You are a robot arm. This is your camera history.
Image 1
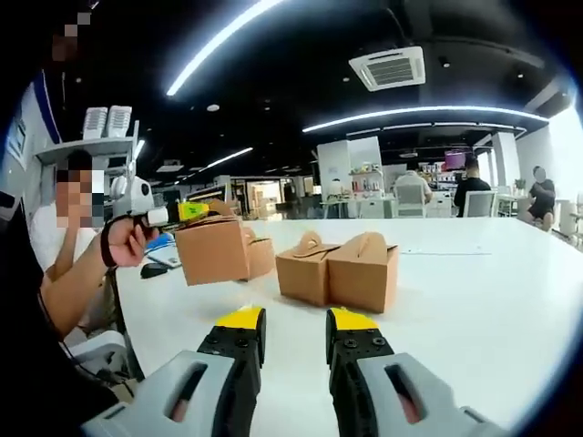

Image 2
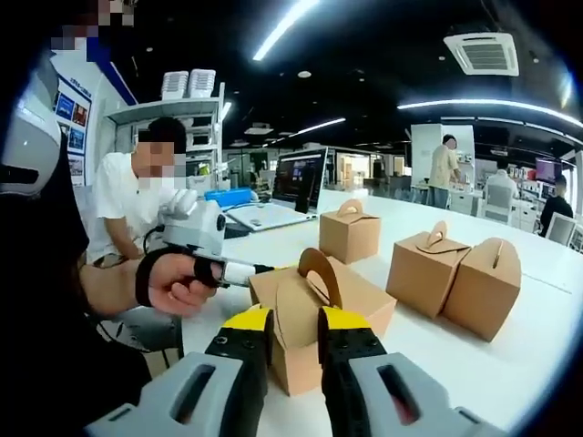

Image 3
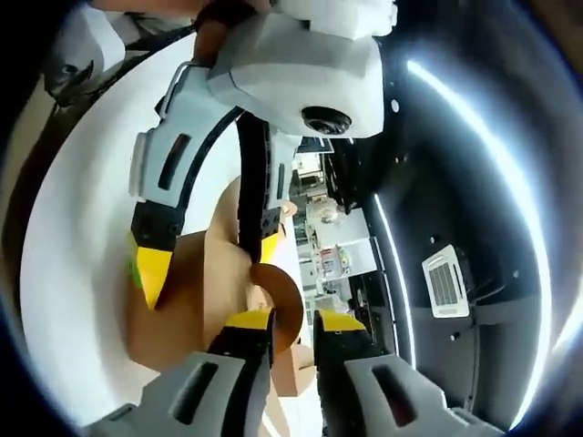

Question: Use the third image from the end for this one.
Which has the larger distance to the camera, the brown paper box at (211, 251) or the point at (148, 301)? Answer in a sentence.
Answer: Depth comparison of the brown paper box at (211, 251) and the point at (148, 301): the farther is the point at (148, 301).

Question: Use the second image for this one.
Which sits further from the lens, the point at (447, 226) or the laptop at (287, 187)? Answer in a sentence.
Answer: Of the laptop at (287, 187) and the point at (447, 226), the one farther from the camera is the laptop at (287, 187).

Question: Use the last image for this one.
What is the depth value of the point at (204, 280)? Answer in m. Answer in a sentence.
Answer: The estimated depth of the point at (204, 280) from the camera is 0.09 metres.

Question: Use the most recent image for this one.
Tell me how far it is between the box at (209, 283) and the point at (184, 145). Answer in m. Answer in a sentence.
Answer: The Euclidean distance from the box at (209, 283) to the point at (184, 145) measures 0.08 metres.

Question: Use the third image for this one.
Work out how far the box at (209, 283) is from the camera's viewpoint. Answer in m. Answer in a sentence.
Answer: The box at (209, 283) lies at roughly 0.10 metres from the camera.

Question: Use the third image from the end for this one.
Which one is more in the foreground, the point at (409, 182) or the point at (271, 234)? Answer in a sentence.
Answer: From the camera's viewpoint, the closer of the point at (409, 182) and the point at (271, 234) is the point at (271, 234).

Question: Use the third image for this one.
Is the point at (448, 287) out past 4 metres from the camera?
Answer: No.

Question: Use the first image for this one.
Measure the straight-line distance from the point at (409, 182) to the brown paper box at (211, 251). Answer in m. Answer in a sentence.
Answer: The segment joining the point at (409, 182) and the brown paper box at (211, 251) has a length of 2.78 metres.

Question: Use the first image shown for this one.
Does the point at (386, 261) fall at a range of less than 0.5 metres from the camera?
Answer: Yes.

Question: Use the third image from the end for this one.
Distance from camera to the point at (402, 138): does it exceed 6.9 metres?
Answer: No.

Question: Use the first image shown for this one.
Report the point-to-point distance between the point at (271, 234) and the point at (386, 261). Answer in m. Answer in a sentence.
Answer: The estimated distance from the point at (386, 261) to the point at (271, 234) is 0.76 metres.

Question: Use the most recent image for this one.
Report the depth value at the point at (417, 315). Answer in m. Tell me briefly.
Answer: The depth of the point at (417, 315) is 2.74 metres.

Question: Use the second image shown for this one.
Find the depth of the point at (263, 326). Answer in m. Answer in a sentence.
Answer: The image puts the point at (263, 326) at a depth of 0.08 metres.

